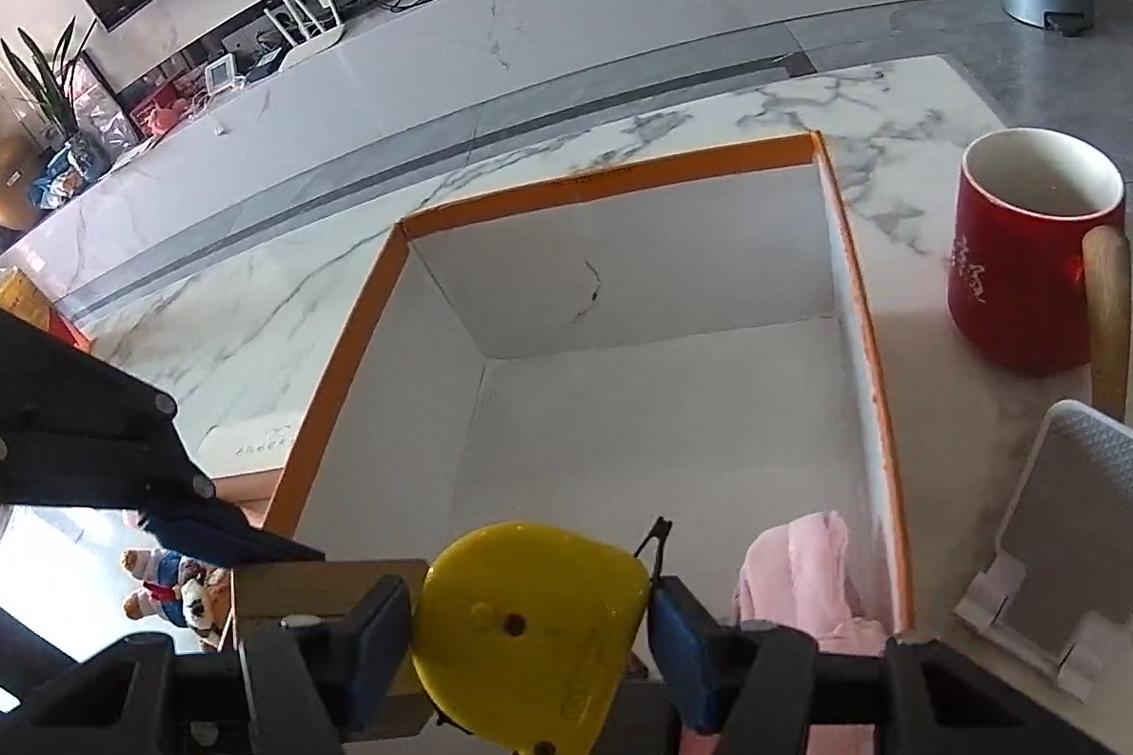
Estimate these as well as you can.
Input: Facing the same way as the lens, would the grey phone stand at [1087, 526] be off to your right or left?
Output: right
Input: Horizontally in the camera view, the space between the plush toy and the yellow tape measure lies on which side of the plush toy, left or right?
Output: right
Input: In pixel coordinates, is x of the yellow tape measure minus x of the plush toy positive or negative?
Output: positive
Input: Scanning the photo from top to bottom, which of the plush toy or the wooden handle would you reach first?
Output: the wooden handle
